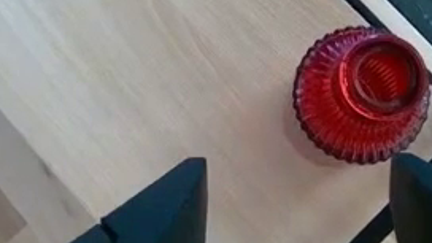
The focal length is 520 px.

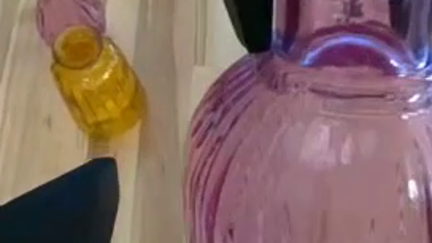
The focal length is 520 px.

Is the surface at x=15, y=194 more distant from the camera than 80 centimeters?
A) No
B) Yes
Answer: A
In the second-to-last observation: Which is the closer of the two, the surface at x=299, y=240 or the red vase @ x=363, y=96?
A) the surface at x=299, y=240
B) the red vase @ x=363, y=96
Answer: B
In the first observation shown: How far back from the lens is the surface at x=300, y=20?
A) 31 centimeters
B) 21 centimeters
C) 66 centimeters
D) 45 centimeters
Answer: A
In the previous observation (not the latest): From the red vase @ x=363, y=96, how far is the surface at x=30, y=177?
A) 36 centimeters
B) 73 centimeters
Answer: A
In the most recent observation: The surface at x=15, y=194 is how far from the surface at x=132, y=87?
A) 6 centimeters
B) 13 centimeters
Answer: B
